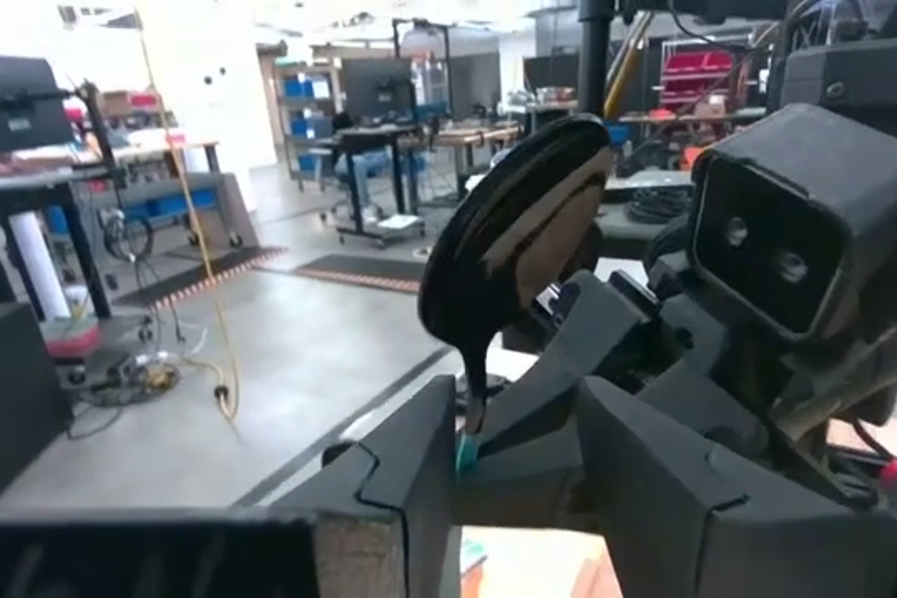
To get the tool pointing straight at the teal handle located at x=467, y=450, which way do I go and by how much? left 1.1 cm and down 2.4 cm
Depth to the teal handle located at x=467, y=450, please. 13.2 cm
